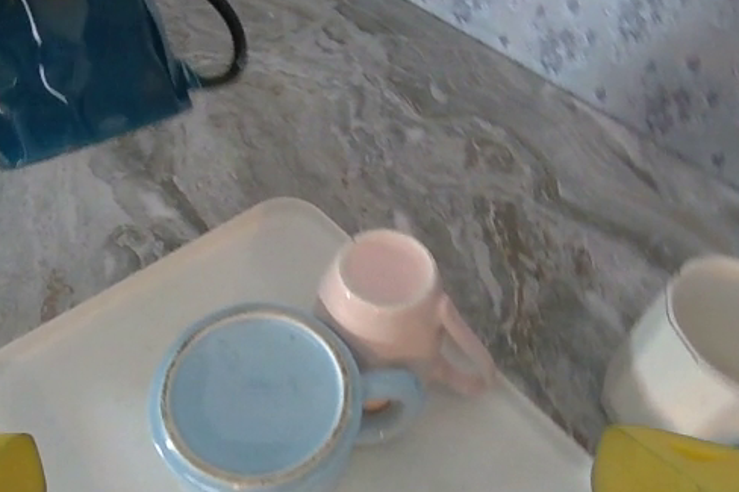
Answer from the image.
Someone meant to say 'the left one' of the light blue mug at column 258, row 401 and the pink mug at column 379, row 280, as the camera sees them, but said 'the right one' by mistake. Which did they intend, the light blue mug at column 258, row 401 or the pink mug at column 379, row 280?
A: the light blue mug B: the pink mug
Answer: A: the light blue mug
If the camera image is displayed rotated a half-turn, which side, right or left, would the pink mug at column 379, row 280 be on relative to the dark blue mug at column 68, row 38?
A: left B: right
Answer: A: left
Cutting a strip off one side of this photo to lose the light blue mug at column 258, row 401 but keep the dark blue mug at column 68, row 38, which side should I cut, right or left?
A: right B: left
Answer: A: right
